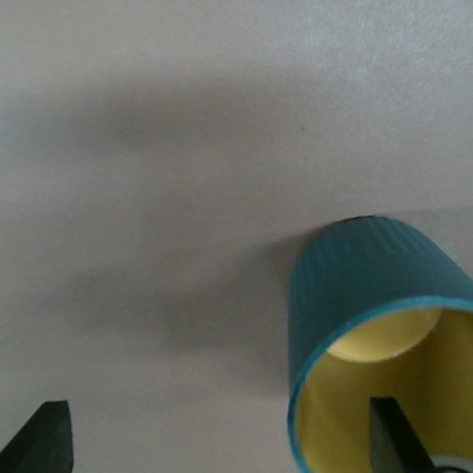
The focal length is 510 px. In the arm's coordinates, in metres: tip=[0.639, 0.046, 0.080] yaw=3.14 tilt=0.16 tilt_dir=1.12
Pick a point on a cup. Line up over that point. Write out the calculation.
Cup: pixel (397, 287)
Going straight down, the gripper lands at: (241, 303)
Offset right in the image ≈ 0.055 m
Offset up in the image ≈ 0.040 m
Image right, in the arm's axes = (cos(yaw), sin(yaw)) = (cos(3.14), sin(3.14)) = (-1.000, 0.002)
Image up, in the arm's axes = (-sin(yaw), cos(yaw)) = (-0.002, -1.000)
Move = offset right · image right + offset up · image up = 0.055 · (-1.000, 0.002) + 0.040 · (-0.002, -1.000) = (-0.055, -0.040) m
Goal = tip + move = (0.639, 0.046) + (-0.055, -0.040) = (0.584, 0.006) m
Length of the move = √((-0.055)² + (-0.040)²) = 0.068 m
Lined up to begin with (within 0.02 m)? 0.068 ≥ 0.02, so no
